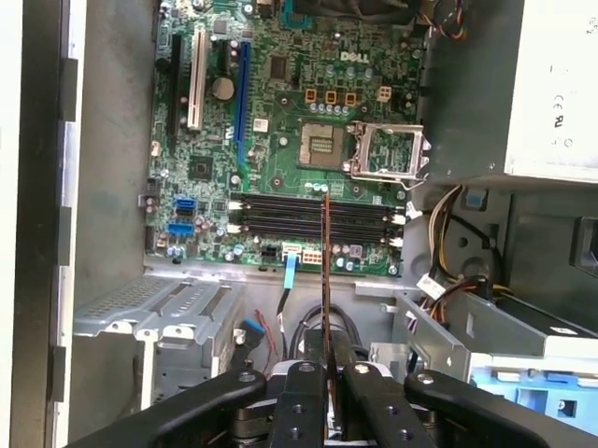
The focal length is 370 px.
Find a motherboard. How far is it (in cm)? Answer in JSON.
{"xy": [285, 107], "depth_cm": 34.2}
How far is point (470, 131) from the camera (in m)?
0.256
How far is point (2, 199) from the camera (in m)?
0.186
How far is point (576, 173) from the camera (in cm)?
21.1
